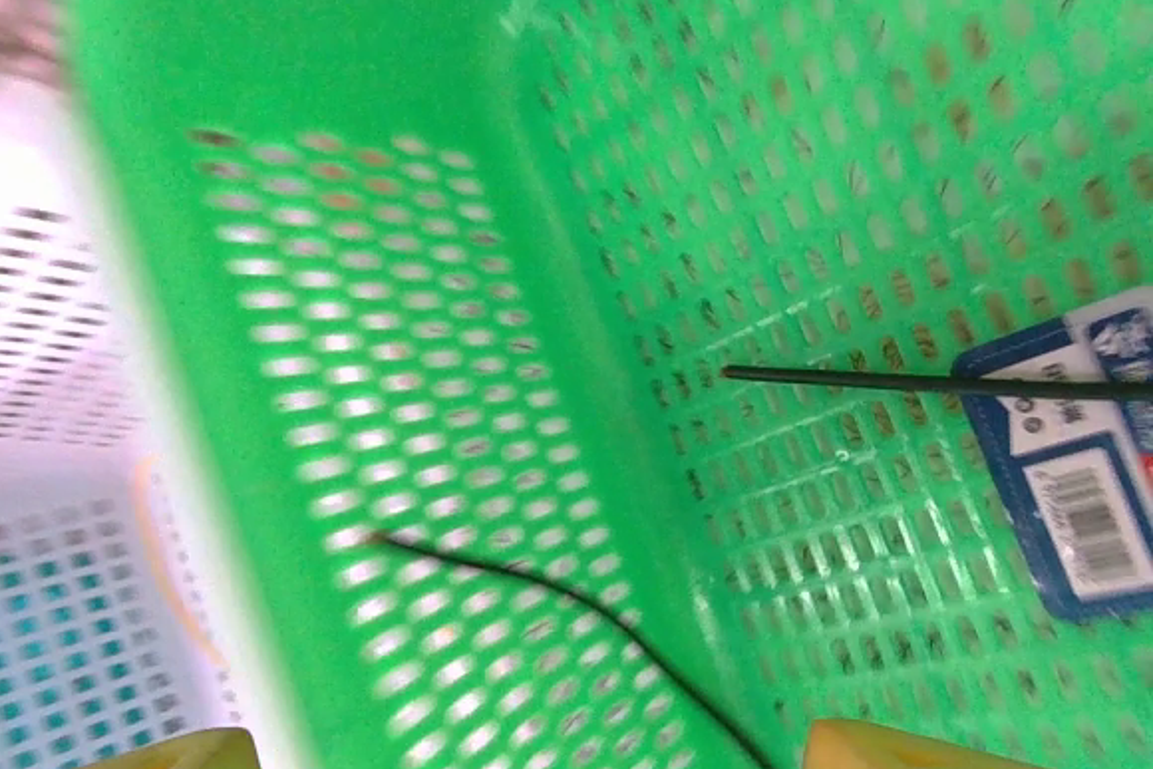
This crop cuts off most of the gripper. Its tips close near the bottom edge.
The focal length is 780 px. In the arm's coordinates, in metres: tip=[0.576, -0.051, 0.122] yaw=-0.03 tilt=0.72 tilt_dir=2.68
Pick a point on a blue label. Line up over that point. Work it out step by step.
Blue label: pixel (1084, 465)
Going straight down, the gripper lands at: (814, 560)
Offset right in the picture ≈ 0.048 m
Offset up in the picture ≈ 0.026 m
Picture right, in the arm's axes = (cos(yaw), sin(yaw)) = (cos(-0.03), sin(-0.03)) = (1.000, -0.030)
Picture up, in the arm's axes = (-sin(yaw), cos(yaw)) = (0.030, 1.000)
Move = offset right · picture right + offset up · picture up = 0.048 · (1.000, -0.030) + 0.026 · (0.030, 1.000) = (0.049, 0.025) m
Goal = tip + move = (0.576, -0.051) + (0.049, 0.025) = (0.625, -0.026) m
Distance to move = √(0.049² + 0.025²) = 0.055 m
Already lined up (within 0.02 m)? 0.055 ≥ 0.02, so no
